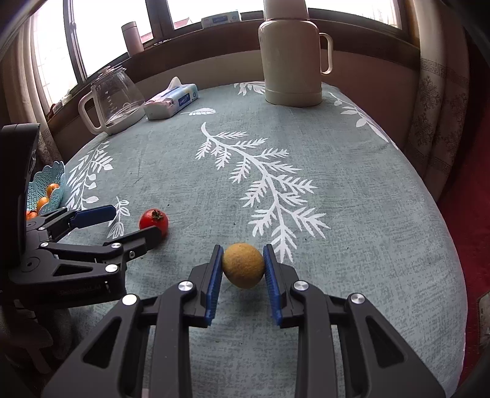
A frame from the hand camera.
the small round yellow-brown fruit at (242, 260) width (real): 2.8cm
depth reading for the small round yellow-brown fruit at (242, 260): 10.3cm
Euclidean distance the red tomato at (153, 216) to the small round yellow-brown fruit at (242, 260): 9.4cm
